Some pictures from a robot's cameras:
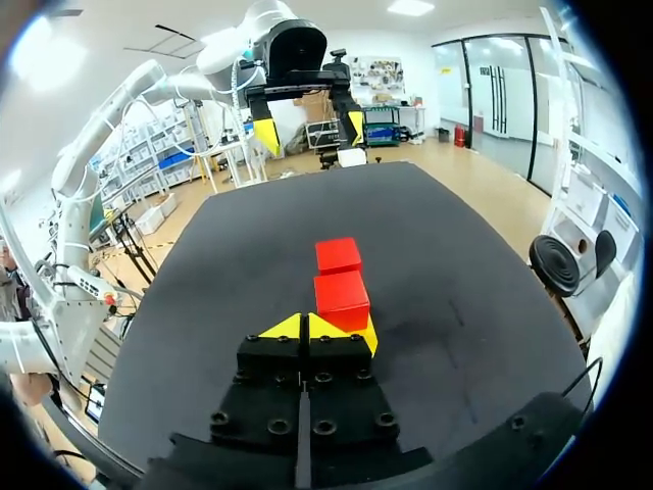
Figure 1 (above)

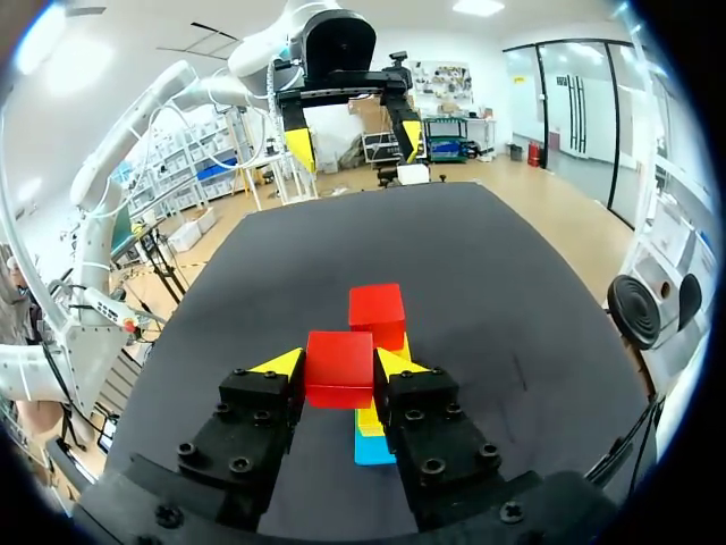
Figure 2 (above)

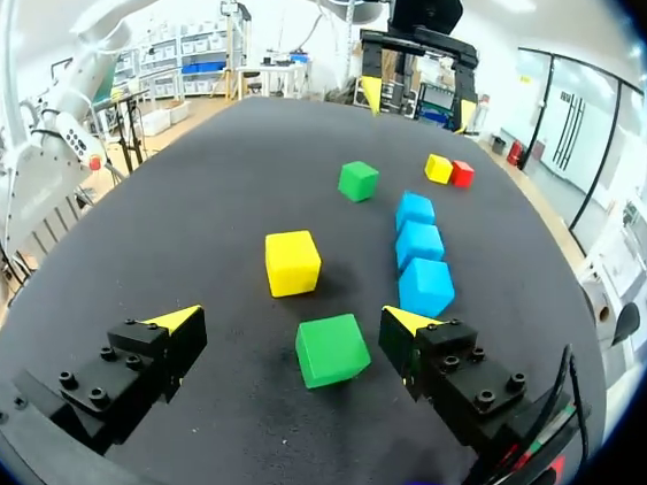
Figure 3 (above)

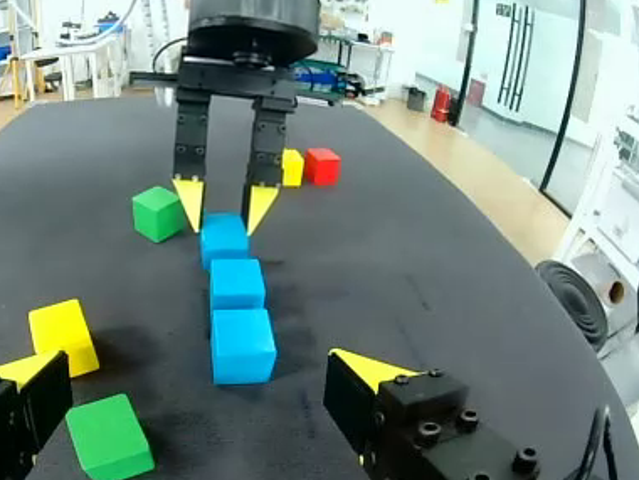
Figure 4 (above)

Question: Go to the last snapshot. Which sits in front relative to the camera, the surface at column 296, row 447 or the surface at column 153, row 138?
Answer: The surface at column 296, row 447

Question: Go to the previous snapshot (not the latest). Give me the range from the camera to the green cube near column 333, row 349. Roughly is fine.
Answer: 11 centimetres

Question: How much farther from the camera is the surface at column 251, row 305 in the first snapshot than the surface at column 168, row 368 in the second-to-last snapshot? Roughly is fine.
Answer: 21 centimetres

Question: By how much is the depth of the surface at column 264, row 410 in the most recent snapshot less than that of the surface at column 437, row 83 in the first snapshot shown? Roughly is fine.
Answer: 304 centimetres

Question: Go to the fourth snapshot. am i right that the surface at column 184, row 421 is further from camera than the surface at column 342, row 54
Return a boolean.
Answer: False

